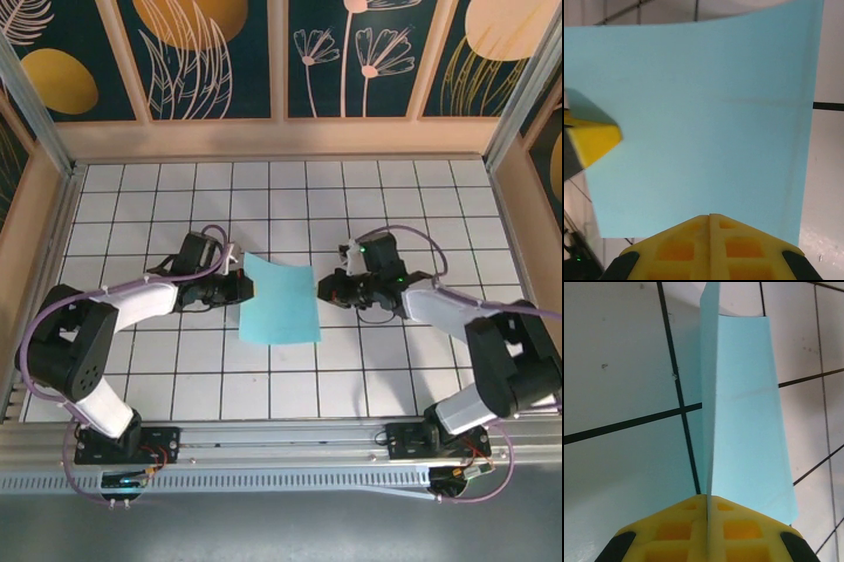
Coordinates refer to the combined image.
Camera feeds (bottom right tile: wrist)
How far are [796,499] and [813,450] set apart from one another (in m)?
0.059

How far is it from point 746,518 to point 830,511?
10.89 inches

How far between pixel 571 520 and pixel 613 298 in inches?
4.39

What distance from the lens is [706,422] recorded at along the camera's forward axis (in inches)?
6.02

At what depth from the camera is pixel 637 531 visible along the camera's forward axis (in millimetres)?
64

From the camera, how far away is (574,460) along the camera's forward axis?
0.107 metres

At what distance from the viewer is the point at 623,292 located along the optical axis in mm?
120

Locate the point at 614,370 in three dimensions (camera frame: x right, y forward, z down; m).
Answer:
(-0.046, 0.118, -0.027)

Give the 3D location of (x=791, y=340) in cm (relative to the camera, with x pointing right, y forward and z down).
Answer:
(8.5, 22.4, -7.9)

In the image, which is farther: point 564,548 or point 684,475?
point 684,475

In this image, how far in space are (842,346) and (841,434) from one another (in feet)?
0.380

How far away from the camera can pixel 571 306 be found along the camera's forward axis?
0.344ft

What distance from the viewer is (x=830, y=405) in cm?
28.3

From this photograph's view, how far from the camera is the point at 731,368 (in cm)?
17.2

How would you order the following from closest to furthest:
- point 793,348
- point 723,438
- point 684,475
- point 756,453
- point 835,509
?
point 684,475
point 723,438
point 756,453
point 793,348
point 835,509

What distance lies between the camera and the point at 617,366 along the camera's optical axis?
11.9cm

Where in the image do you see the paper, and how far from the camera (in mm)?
(746, 415), 183 mm

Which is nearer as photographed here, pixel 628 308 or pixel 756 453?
pixel 628 308
